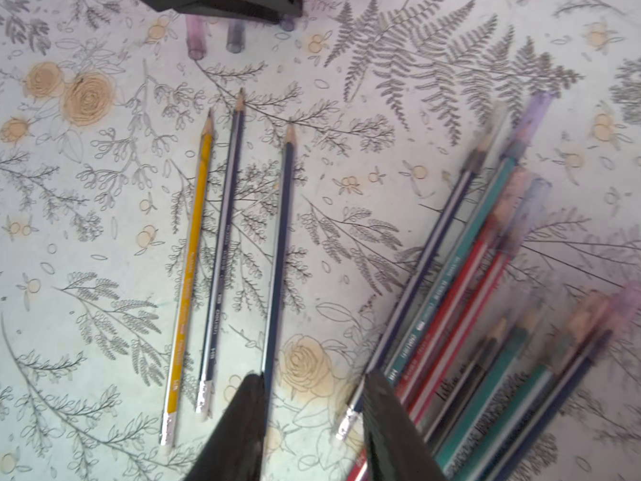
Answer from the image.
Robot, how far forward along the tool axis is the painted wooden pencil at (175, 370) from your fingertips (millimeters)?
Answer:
57 millimeters
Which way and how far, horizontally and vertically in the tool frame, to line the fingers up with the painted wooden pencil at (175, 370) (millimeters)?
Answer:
left: 75 millimeters, down: 62 millimeters
